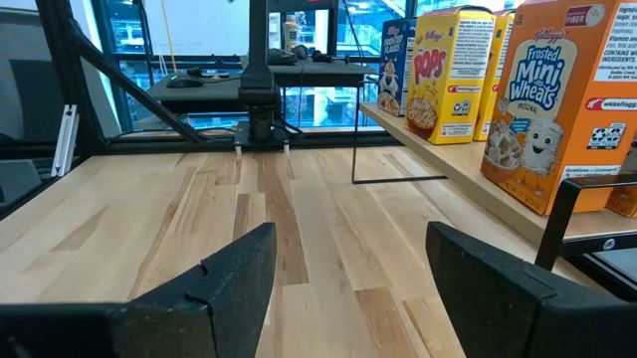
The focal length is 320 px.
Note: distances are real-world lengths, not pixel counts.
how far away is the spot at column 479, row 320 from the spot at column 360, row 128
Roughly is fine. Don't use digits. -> Eighty-one centimetres
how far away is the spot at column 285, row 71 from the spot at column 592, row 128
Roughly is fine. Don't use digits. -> One hundred four centimetres
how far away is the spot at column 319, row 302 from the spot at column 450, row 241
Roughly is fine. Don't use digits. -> Twenty-six centimetres
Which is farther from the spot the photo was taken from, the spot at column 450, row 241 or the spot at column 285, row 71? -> The spot at column 285, row 71
